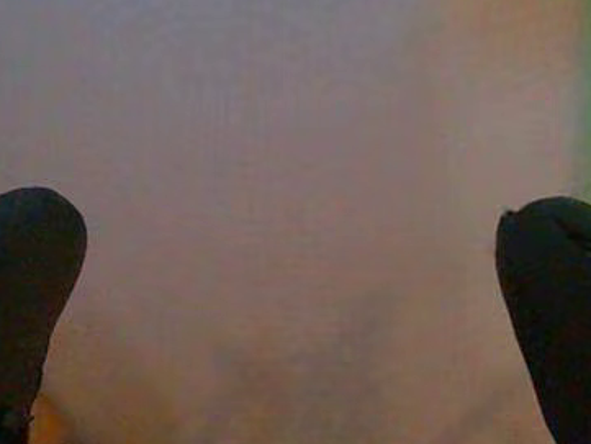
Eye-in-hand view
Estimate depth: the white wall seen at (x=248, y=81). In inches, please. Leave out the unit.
10.1
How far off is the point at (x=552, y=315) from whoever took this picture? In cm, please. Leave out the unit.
8.8
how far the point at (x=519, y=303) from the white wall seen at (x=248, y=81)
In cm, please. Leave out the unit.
17.9
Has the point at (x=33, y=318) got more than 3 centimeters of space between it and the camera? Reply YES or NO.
YES.
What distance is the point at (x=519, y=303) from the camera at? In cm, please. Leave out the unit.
9.7
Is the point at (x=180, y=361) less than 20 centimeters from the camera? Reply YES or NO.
NO.
